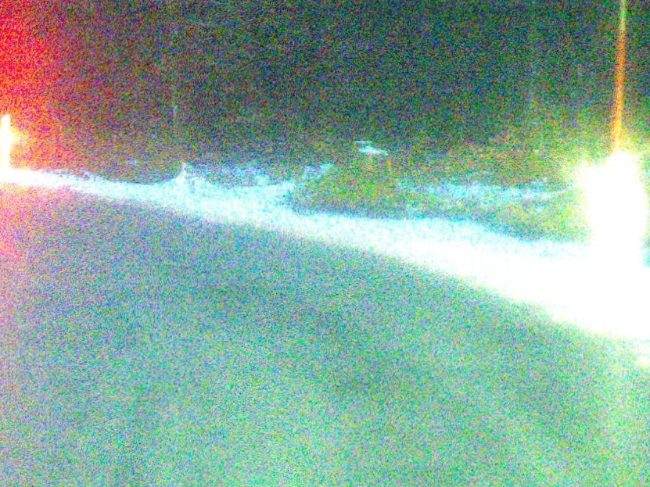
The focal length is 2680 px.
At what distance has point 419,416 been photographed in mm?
12250

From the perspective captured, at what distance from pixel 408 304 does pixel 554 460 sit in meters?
6.93

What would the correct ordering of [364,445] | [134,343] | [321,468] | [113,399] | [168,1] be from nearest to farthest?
[321,468], [364,445], [113,399], [134,343], [168,1]

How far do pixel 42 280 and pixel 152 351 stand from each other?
6.18 metres

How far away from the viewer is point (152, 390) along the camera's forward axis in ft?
44.3

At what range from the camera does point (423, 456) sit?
11.2 metres

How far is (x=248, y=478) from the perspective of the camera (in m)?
10.6

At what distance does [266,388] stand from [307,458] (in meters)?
2.35

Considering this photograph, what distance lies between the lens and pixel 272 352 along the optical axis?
15.4 metres

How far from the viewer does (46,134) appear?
4031cm

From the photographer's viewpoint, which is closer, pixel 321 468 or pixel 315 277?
pixel 321 468

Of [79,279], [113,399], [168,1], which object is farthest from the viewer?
[168,1]

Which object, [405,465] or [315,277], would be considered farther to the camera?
[315,277]

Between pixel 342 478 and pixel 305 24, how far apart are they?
44.0 m

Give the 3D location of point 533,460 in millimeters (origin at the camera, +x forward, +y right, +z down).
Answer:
(10802, 840, 871)

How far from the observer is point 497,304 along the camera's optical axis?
62.5 ft

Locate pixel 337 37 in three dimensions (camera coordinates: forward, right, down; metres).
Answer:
(55.40, 0.26, -4.23)

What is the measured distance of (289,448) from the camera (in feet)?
37.6

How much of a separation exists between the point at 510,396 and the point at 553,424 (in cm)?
88

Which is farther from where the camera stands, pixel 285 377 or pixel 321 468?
pixel 285 377

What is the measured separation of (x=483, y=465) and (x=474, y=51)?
5292 centimetres

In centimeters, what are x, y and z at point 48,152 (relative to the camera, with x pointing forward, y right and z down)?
(4039, -412, -136)

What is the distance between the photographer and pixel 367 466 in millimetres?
10655
